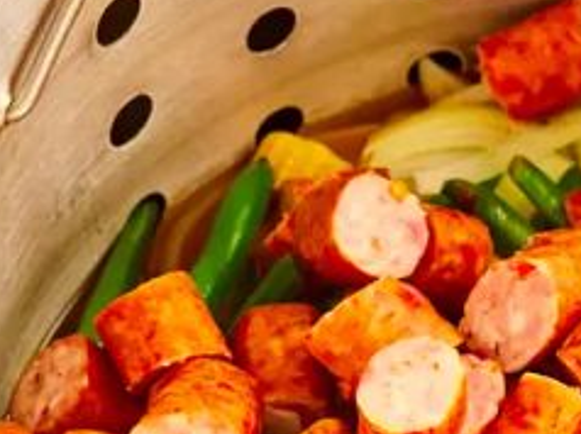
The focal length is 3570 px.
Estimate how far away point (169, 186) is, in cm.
88.7
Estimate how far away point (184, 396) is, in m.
0.81
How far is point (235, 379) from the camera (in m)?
0.83
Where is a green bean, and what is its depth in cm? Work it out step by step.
Pixel: (233, 235)
Endpoints: (211, 310), (262, 159)
Apparent size = sqrt((262 - 211)^2 + (310 - 159)^2) = 159 px
Actual size ≈ 3.9 cm
Depth = focal length * actual size / apparent size = 3570 * 3.9 / 159 = 87.6 cm
